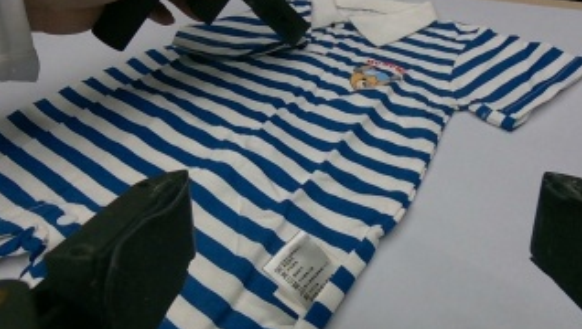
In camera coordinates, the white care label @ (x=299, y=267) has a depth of 164 millimeters.
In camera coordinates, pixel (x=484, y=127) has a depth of 239 millimeters.
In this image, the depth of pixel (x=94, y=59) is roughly 374 millimeters.
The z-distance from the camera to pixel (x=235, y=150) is 240 millimeters.
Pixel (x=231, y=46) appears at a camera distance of 352 millimeters.
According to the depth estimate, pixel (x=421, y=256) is 176 millimeters from the camera.
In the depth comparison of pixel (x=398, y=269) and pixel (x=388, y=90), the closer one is pixel (x=398, y=269).
